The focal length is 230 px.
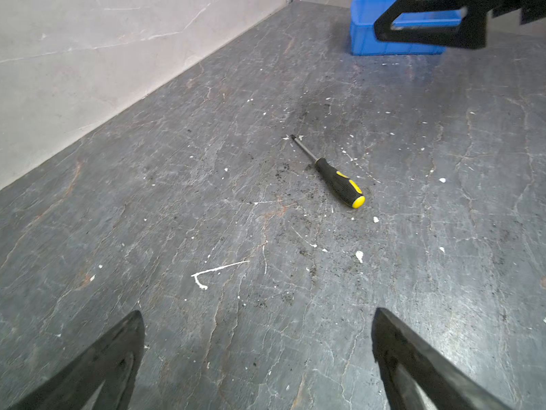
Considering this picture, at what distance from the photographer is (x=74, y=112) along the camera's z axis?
0.41 m

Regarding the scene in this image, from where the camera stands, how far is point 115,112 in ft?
1.52

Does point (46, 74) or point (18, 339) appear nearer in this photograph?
point (18, 339)

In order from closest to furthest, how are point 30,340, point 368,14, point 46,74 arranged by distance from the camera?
point 30,340 → point 46,74 → point 368,14

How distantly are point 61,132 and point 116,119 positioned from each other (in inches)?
3.86

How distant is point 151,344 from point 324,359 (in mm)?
174

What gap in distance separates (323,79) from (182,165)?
32.8 cm

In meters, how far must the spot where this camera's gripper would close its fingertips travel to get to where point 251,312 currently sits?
0.16

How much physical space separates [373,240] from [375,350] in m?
0.20

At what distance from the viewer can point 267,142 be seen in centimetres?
38.6

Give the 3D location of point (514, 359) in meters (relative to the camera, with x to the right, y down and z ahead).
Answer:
(0.210, 0.126, 0.219)

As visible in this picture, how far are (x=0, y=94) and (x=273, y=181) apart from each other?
1.456 ft

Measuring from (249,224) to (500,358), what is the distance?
26.6cm

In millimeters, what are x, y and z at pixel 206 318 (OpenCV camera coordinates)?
(-72, 113, 245)

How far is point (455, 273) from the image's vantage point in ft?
0.85

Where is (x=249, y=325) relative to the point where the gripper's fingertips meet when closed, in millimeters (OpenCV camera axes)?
(-18, 68, 145)

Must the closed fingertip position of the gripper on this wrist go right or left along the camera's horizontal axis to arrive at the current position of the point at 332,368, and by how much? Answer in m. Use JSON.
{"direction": "right", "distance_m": 0.061}

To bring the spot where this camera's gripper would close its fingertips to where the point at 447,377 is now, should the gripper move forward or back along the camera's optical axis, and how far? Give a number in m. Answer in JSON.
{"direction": "back", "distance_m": 0.031}

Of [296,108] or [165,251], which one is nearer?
[165,251]

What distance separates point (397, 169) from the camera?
0.34 meters

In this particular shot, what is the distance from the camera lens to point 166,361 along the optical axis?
0.741ft

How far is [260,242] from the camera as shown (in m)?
0.29

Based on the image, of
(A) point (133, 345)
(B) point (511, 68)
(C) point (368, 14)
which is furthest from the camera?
(C) point (368, 14)

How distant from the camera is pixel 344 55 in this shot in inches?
20.53

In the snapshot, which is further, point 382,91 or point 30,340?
point 382,91

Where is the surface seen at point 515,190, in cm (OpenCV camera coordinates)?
(30.3, -1.7, 30.8)

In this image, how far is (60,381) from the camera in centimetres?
5.9
